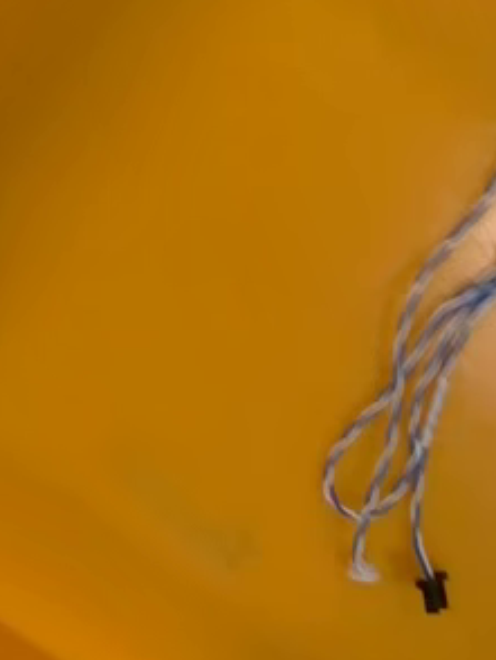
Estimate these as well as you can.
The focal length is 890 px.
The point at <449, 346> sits 246mm from the camera.
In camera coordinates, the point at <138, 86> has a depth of 218mm.
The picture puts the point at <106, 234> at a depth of 228mm.
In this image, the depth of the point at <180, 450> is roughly 248mm.
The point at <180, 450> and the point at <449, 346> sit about 79mm from each other.
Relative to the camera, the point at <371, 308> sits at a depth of 241mm.
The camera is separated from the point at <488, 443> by 257mm.
